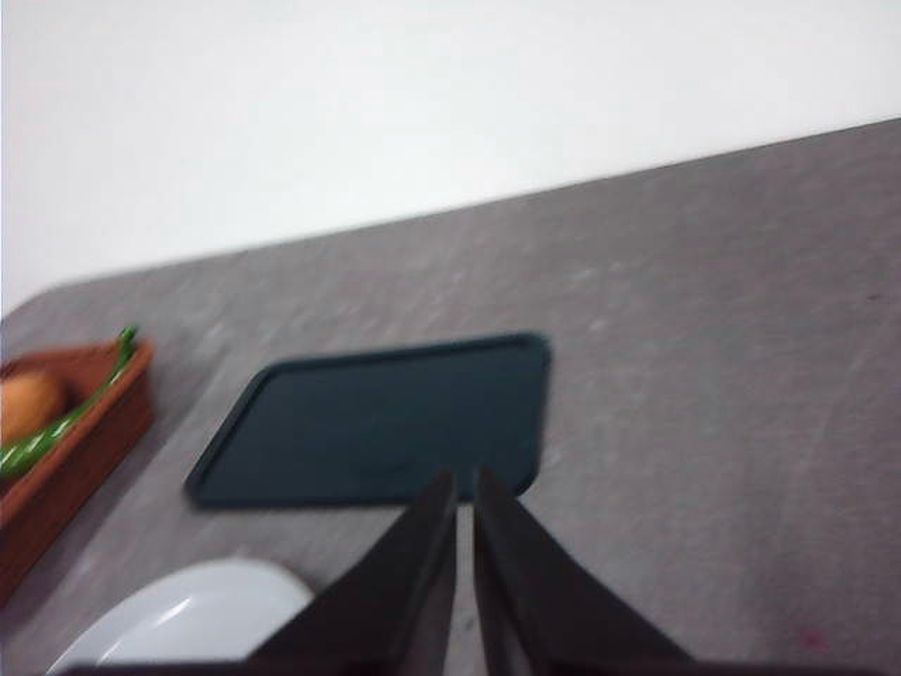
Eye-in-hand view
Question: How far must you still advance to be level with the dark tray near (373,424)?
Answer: about 12.4 inches

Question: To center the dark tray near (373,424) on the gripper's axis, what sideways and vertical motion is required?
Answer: 2.6 inches left, then 6.3 inches down

